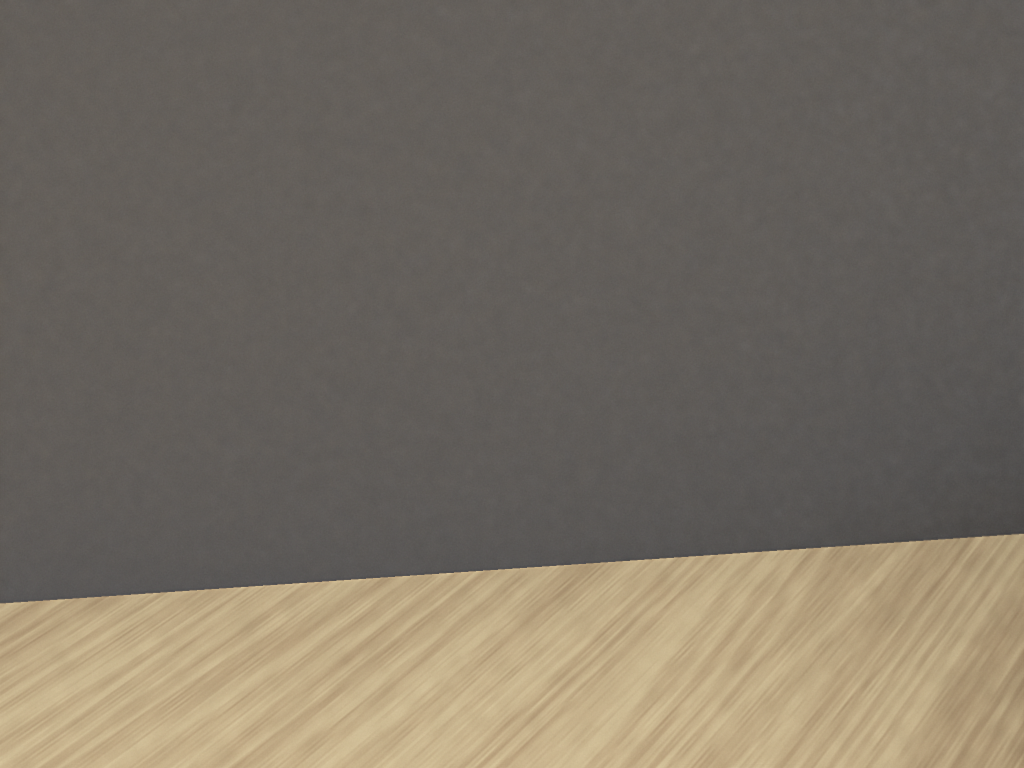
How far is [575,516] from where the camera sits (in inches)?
7.63

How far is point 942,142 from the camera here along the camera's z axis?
12.9cm

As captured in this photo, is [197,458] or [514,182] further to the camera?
[197,458]

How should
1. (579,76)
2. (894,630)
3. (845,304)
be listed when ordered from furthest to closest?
(894,630) → (845,304) → (579,76)

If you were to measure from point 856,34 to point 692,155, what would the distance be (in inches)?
1.04

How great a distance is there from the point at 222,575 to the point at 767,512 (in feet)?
0.42

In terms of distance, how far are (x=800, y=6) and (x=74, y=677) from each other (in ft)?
0.62

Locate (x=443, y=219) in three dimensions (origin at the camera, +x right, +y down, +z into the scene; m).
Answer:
(-0.010, -0.025, 0.131)

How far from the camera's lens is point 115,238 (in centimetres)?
12.8

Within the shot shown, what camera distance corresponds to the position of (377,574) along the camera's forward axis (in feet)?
0.67

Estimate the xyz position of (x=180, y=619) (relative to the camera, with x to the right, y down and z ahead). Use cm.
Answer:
(-7.6, 5.4, 19.6)

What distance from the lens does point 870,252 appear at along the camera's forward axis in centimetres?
14.4

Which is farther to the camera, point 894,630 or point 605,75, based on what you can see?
point 894,630

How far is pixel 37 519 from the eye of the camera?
0.18m

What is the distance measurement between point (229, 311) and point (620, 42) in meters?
0.07

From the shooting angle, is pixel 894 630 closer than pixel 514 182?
No

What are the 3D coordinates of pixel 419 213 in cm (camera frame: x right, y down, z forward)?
(-1.4, -2.6, 13.0)

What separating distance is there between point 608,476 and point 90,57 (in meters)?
0.12

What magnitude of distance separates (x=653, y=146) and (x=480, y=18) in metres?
0.03

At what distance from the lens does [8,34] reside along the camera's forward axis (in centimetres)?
10.5

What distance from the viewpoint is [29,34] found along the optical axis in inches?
4.13

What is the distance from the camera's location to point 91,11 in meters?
0.10

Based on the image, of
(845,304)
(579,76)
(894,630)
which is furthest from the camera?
(894,630)
